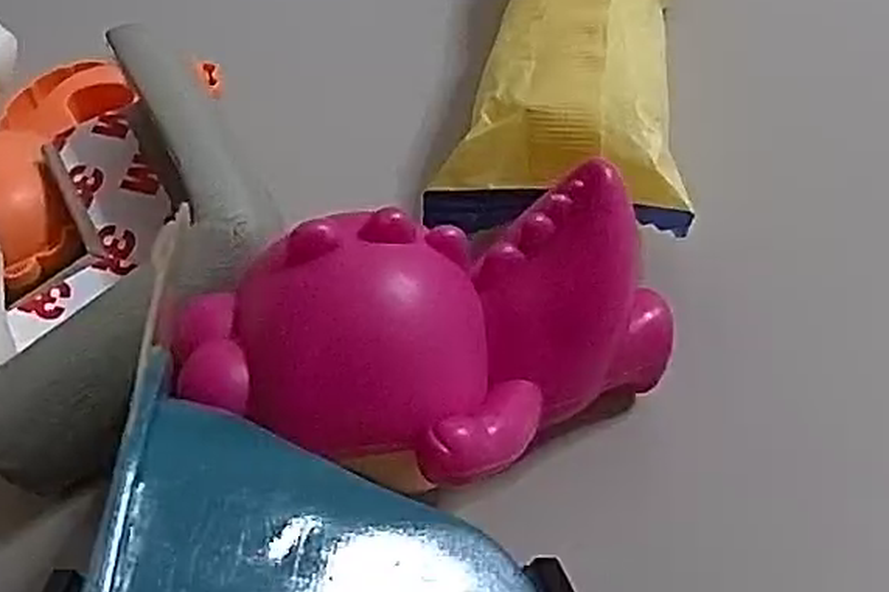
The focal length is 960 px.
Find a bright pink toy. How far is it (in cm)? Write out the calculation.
Location: (417, 361)
Endpoints: (393, 209), (451, 484)
Apparent span = sqrt((451 - 393)^2 + (484 - 209)^2) = 281 px
Real span ≈ 3.6 cm
Depth = focal length * real span / apparent span = 960 * 3.6 / 281 = 12.3 cm
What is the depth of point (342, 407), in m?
0.115
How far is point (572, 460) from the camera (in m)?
0.137
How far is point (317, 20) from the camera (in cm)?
22.3
